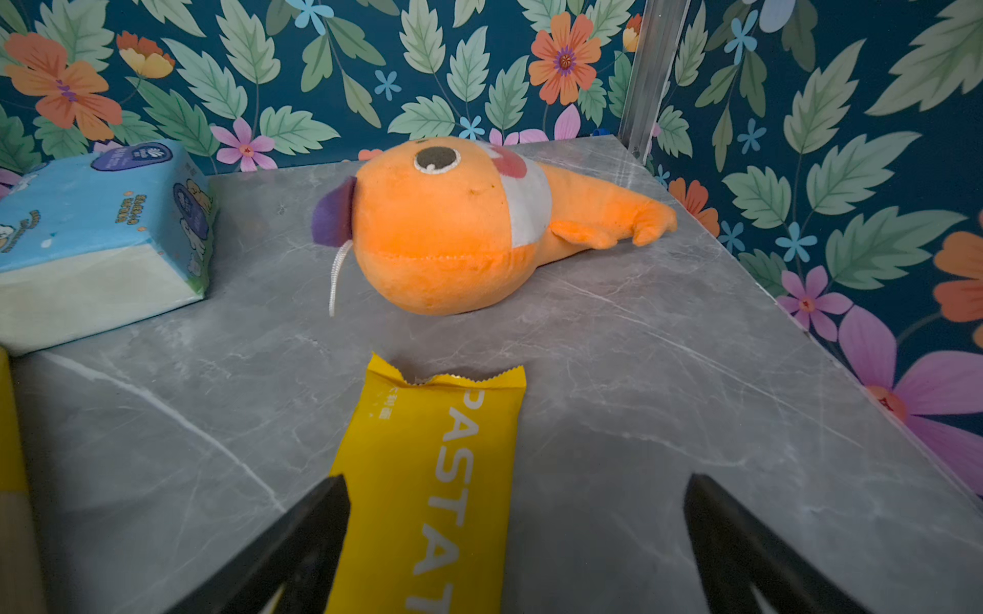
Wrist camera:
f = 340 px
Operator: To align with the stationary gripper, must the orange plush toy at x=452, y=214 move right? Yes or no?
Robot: Yes
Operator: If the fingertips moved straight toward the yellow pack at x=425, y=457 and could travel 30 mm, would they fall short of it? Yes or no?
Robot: Yes
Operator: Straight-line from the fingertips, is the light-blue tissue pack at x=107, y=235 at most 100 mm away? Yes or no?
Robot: No
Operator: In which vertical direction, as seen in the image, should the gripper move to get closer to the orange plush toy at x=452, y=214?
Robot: Up
